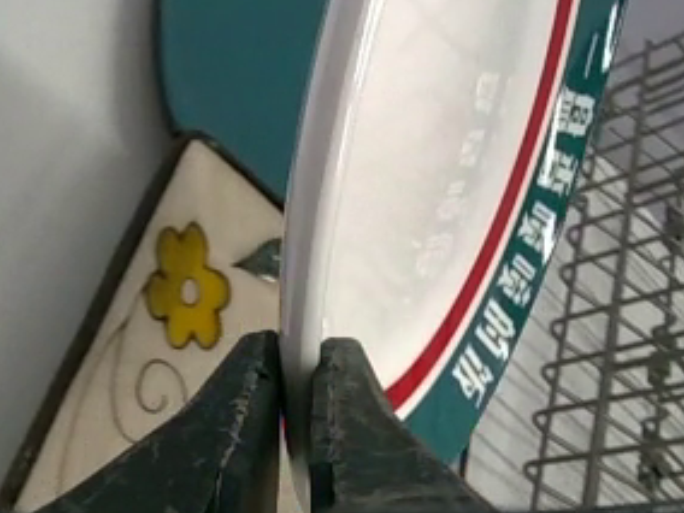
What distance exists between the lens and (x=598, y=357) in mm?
560

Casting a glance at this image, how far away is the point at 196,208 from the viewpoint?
1.222ft

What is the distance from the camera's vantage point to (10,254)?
1.096 ft

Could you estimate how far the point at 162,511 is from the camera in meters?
0.08

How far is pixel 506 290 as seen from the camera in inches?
10.38

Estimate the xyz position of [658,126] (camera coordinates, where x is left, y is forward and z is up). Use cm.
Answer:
(-22.2, 66.2, 9.1)

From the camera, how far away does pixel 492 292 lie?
255 mm

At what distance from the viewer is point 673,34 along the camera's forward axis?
61.9 centimetres

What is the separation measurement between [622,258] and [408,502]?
54.2cm

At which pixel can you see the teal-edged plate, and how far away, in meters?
(463, 97), 0.217 meters

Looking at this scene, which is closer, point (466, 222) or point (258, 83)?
point (466, 222)

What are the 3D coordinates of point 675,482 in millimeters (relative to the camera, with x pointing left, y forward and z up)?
(-207, 588, -141)

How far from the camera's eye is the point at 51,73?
1.221 ft

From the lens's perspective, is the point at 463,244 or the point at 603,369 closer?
the point at 463,244

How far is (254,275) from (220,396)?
28.2 cm

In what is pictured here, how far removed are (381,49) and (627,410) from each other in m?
0.44

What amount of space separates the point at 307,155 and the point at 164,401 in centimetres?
23.4

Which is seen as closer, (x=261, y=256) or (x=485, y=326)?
(x=485, y=326)
